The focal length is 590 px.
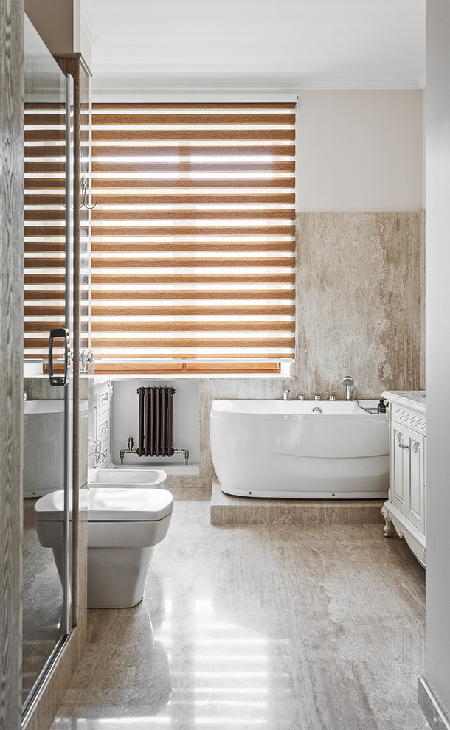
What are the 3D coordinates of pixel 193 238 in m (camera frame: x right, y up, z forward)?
(-0.24, 0.98, 4.59)

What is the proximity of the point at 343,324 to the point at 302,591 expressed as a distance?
2346 mm

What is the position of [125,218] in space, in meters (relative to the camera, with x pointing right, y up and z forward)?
(-0.77, 1.13, 4.56)

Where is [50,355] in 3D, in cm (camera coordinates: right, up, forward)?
(-52, 3, 176)

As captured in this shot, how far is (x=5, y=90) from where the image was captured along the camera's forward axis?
124 cm

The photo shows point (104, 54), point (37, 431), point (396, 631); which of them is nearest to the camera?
point (37, 431)

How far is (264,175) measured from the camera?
459 cm

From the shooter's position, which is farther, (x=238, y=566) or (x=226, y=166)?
(x=226, y=166)

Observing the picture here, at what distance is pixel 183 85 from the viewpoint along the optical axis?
14.8 ft

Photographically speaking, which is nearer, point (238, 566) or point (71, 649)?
point (71, 649)

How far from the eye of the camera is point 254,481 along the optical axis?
392 centimetres

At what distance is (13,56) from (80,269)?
884 mm

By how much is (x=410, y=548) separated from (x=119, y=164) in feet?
11.2

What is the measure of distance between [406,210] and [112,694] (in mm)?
3889

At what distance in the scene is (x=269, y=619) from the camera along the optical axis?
8.14ft

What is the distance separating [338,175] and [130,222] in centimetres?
165

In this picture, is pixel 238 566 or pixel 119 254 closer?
pixel 238 566

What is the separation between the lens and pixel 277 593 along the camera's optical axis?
8.97ft

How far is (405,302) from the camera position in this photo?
15.0 feet

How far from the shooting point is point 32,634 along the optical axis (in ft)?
5.40

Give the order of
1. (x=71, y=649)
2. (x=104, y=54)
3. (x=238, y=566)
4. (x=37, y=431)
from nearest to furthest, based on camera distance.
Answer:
(x=37, y=431) → (x=71, y=649) → (x=238, y=566) → (x=104, y=54)

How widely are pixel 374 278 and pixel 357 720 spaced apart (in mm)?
3352

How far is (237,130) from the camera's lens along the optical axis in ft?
15.0
